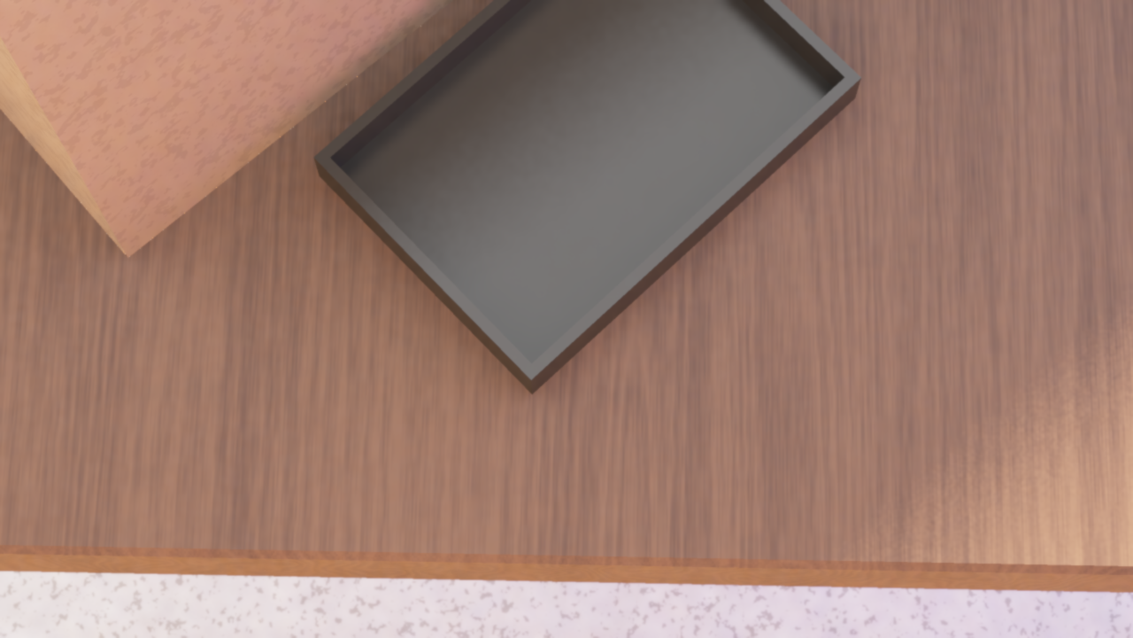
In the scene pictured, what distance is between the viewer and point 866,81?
26.43 inches

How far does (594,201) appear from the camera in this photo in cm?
65.9

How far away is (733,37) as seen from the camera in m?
0.67

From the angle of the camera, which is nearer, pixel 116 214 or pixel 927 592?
pixel 116 214

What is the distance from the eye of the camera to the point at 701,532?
63.6 cm

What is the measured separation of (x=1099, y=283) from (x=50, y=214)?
28.3 centimetres

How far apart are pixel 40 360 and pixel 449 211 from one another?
4.56 inches

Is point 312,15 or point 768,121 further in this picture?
point 768,121

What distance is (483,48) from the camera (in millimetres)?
671

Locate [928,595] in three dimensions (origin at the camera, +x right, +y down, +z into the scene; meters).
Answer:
(0.197, 0.150, 1.328)

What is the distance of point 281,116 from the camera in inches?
25.83

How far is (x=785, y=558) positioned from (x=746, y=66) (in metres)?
0.14

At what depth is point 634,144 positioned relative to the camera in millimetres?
663

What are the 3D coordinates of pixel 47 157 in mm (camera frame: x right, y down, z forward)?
(-138, -43, 648)

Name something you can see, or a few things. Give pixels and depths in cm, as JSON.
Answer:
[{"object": "tray", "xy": [579, 155], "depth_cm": 66.2}]

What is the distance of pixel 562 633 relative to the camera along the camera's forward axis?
1323 millimetres

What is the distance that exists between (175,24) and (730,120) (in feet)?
0.55
